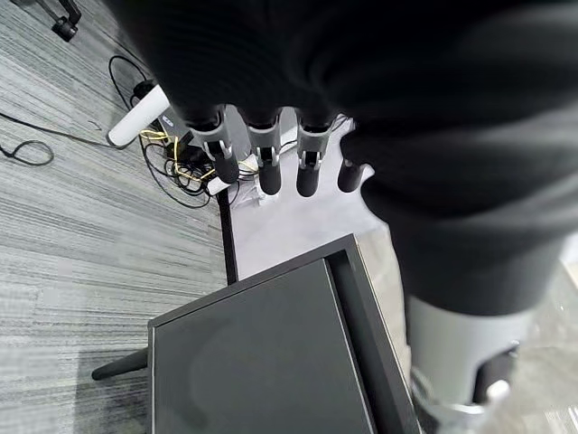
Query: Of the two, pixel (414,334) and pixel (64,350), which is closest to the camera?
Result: pixel (414,334)
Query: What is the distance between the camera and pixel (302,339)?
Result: 351 mm
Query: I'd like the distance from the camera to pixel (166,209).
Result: 909 mm
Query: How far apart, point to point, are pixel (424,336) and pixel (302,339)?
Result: 291 mm
